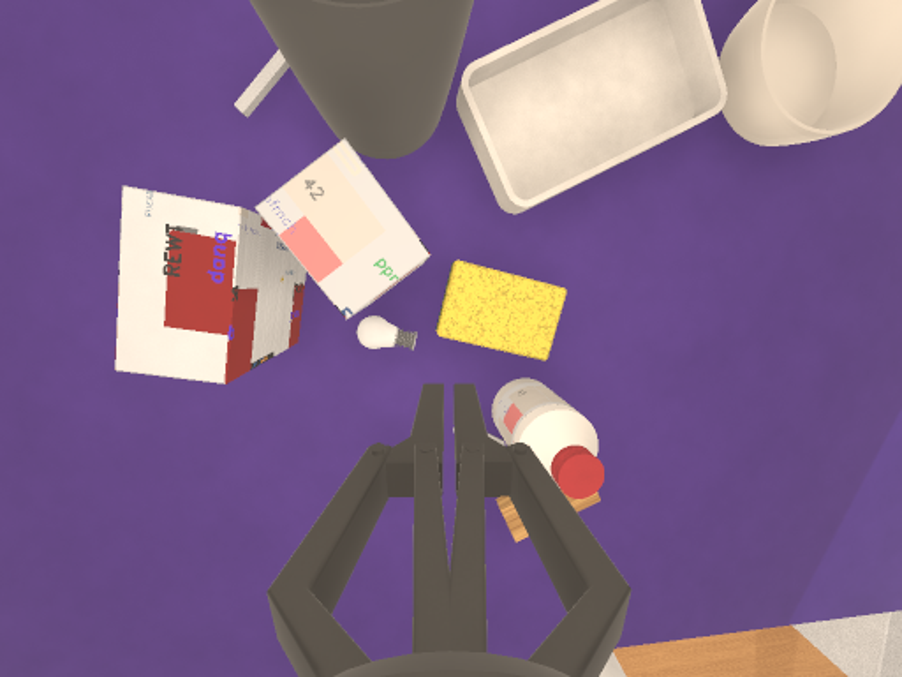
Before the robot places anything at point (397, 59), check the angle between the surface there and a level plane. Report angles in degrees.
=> Around 89 deg.
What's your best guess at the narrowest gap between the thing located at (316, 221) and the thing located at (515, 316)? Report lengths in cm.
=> Around 2.4 centimeters.
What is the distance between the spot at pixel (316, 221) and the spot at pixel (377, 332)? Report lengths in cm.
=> Around 12.7 centimeters.
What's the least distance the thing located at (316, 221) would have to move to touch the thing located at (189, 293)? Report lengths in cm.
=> Around 0.6 centimeters.
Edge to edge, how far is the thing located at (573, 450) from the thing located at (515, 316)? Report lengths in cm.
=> Around 2.2 centimeters.
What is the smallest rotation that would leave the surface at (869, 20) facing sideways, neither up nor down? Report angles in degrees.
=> Around 7 deg.
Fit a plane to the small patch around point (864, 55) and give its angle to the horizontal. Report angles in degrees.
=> Around 81 deg.
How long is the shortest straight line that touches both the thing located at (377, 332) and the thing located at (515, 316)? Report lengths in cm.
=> Around 1.7 centimeters.
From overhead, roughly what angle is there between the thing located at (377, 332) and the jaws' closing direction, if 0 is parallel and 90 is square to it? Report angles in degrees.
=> Around 14 deg.
